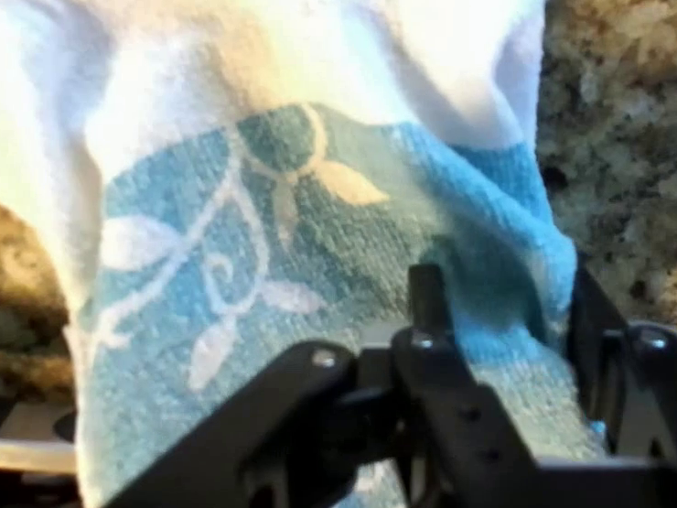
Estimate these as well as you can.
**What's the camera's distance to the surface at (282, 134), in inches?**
roughly 6.1 in

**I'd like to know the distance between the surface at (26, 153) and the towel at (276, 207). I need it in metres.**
roughly 0.058 m

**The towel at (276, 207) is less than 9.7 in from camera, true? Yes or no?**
yes

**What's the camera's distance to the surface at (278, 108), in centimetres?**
roughly 15.4 cm

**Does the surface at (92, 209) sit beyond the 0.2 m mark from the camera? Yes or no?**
no

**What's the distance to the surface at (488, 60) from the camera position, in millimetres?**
roughly 142 mm

